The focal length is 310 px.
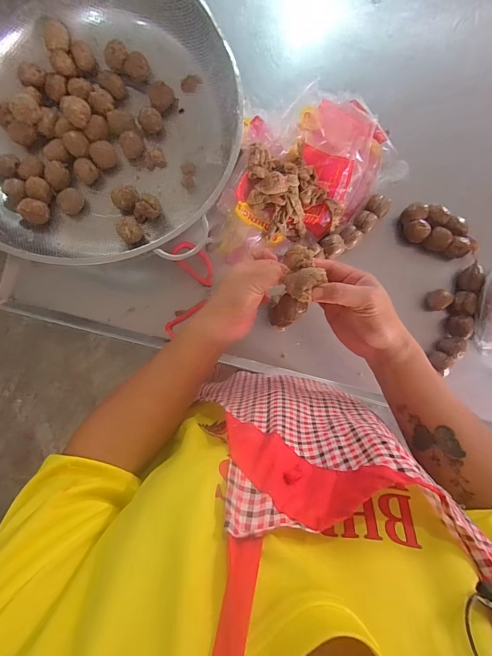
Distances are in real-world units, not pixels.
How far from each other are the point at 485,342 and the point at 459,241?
16.1cm

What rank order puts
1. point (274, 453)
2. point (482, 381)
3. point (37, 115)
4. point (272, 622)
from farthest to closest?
point (482, 381)
point (37, 115)
point (274, 453)
point (272, 622)

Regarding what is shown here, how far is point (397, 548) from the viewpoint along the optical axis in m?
0.188

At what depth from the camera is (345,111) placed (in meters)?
0.451

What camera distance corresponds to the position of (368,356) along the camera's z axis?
0.342 m

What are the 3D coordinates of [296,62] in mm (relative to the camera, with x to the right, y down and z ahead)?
(84, -438, 509)

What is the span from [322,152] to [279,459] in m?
0.433

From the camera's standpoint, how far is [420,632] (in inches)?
6.03

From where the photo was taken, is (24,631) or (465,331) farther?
(465,331)

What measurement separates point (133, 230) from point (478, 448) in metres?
0.486

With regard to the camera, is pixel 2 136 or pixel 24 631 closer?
pixel 24 631

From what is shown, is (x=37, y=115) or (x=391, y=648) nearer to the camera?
(x=391, y=648)

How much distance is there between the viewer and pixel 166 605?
0.150 m

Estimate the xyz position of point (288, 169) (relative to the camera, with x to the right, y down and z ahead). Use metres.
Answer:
(0.061, -0.229, 0.447)

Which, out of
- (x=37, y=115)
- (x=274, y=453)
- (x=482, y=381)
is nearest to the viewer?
(x=274, y=453)

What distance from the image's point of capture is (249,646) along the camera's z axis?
0.136m

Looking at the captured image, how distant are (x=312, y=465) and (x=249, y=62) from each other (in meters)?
0.599

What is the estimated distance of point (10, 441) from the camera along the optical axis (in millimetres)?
1230

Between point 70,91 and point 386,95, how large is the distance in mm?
490

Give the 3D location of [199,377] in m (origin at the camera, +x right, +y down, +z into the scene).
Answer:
(-0.051, 0.054, 0.337)

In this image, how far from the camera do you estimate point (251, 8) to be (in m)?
0.496

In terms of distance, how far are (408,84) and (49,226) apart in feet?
2.018

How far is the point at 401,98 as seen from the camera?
504 millimetres
